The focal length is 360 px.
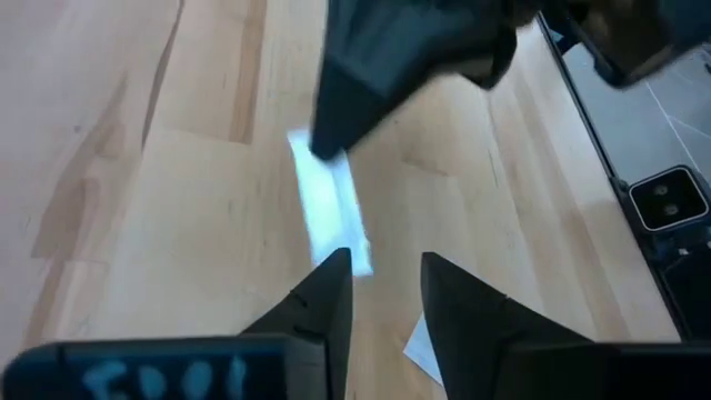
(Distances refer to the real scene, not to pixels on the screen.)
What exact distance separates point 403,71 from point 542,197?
0.20m

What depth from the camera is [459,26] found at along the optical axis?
4.30 inches

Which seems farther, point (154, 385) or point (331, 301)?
point (331, 301)

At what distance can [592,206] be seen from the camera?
0.29 m

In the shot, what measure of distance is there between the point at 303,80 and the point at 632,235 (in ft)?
0.97

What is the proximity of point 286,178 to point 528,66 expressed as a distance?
0.31 m

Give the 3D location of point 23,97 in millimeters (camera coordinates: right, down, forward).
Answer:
(-129, -41, 137)

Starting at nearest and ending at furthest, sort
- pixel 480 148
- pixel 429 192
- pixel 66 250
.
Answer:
1. pixel 66 250
2. pixel 429 192
3. pixel 480 148

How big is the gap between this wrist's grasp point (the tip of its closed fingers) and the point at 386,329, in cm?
6.4

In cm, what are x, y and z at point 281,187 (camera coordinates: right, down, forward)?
(-3.6, -0.8, 17.0)

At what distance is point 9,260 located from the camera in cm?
11.3

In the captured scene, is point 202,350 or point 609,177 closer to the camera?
point 202,350

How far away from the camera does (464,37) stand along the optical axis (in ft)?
0.38

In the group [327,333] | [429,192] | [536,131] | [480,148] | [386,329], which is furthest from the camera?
[536,131]

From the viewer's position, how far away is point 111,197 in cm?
13.5

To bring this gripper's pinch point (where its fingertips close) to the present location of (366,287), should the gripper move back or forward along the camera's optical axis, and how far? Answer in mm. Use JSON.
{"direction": "forward", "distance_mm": 57}

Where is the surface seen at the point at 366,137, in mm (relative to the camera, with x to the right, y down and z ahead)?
(3, -25, 135)

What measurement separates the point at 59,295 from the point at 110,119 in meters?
0.07

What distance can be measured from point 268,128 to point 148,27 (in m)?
0.08

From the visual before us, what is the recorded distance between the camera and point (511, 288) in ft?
0.68

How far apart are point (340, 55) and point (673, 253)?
323 millimetres

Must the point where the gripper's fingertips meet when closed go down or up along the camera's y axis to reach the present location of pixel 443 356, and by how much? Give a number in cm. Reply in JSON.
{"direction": "down", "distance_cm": 1.7}

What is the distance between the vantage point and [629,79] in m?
0.13

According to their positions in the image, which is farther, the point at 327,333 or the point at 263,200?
the point at 263,200

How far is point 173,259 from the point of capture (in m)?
0.14

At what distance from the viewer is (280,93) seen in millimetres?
196

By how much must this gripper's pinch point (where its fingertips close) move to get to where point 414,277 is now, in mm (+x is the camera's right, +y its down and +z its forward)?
(18, 18, 72)
